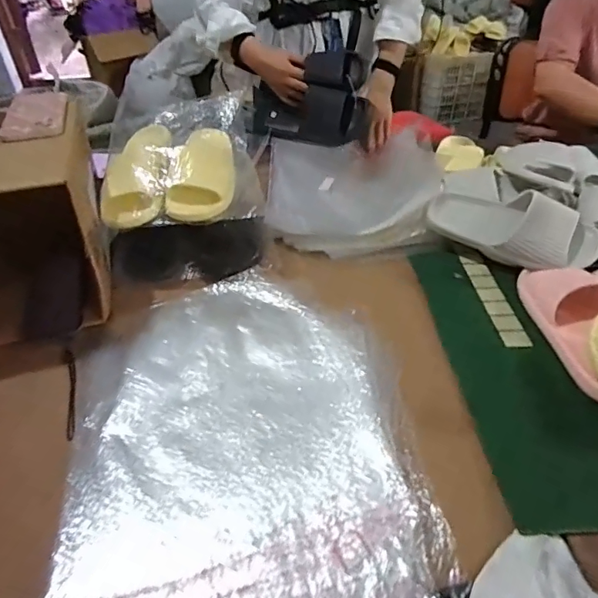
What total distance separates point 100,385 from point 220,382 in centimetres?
15.5

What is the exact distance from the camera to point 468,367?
639 mm

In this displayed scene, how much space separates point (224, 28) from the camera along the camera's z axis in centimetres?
98.4

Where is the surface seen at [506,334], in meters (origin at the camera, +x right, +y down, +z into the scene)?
(0.300, 0.048, 0.693)

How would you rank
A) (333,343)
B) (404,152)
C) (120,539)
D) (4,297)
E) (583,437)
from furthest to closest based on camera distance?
1. (404,152)
2. (4,297)
3. (333,343)
4. (583,437)
5. (120,539)

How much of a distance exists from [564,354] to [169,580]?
21.54 inches

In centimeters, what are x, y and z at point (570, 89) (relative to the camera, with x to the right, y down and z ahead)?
(72.0, -56.0, 120.2)

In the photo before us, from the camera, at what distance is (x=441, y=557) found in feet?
1.618

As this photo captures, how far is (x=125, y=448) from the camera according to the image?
0.568 meters

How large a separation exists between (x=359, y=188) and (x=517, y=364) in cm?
50.0

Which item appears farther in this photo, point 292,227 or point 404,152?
point 404,152

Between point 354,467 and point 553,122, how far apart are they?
1.361 metres

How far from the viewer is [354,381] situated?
63.0cm

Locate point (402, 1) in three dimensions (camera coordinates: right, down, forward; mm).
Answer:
(241, -693, 1033)

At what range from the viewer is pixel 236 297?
0.750 m

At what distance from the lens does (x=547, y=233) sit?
72.5 cm

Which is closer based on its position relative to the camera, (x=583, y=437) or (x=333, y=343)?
(x=583, y=437)

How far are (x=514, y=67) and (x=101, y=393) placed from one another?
1733mm

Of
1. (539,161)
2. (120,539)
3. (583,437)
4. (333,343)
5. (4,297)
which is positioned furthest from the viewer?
(539,161)

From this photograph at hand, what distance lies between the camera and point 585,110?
120.0 centimetres

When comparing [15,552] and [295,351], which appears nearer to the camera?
[15,552]

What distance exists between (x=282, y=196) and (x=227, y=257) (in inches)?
7.59

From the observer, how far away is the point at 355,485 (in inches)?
20.75
